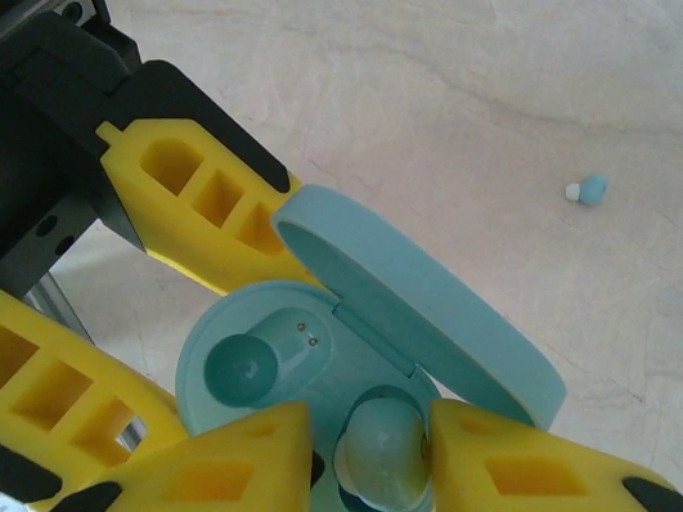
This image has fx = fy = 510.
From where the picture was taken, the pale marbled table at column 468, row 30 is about 40.0 cm away.
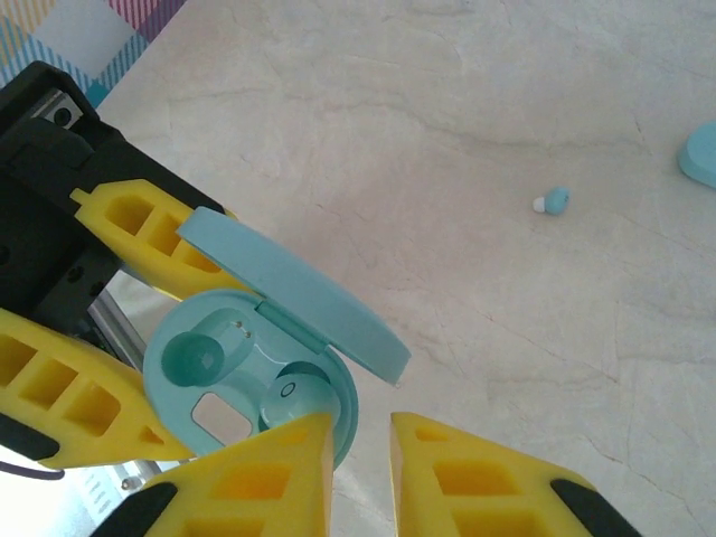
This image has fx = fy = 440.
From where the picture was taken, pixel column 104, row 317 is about 48.0 cm away.
